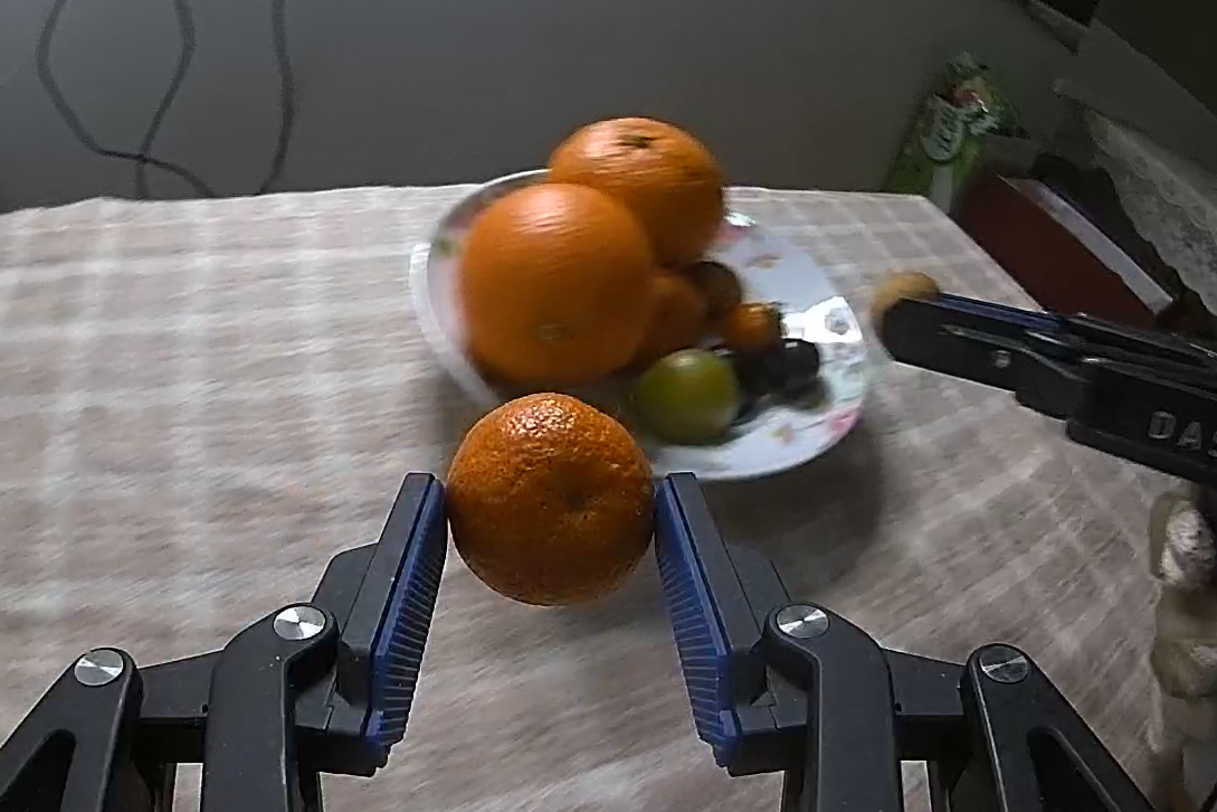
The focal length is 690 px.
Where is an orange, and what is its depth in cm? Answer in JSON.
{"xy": [549, 488], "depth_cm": 11.1}
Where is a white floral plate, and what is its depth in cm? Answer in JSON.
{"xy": [778, 437], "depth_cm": 21.7}
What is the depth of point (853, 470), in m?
0.245
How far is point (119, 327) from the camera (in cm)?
22.8
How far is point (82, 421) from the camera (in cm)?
19.2
